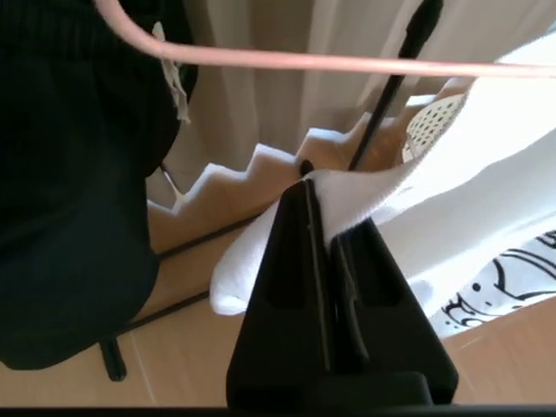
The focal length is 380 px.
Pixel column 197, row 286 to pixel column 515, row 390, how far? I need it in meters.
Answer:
That's roughly 0.988 m.
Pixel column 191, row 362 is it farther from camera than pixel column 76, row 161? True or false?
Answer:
true
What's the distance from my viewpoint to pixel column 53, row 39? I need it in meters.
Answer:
Around 0.232 m.
